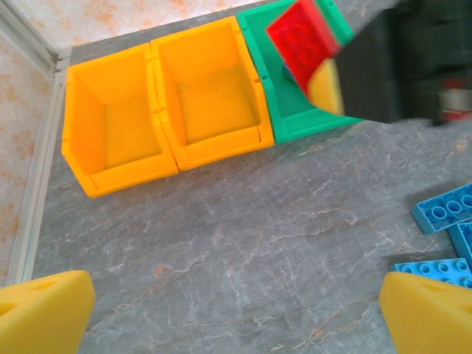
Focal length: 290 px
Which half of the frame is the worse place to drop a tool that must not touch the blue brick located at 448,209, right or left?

right

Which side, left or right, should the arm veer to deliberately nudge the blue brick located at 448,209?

right

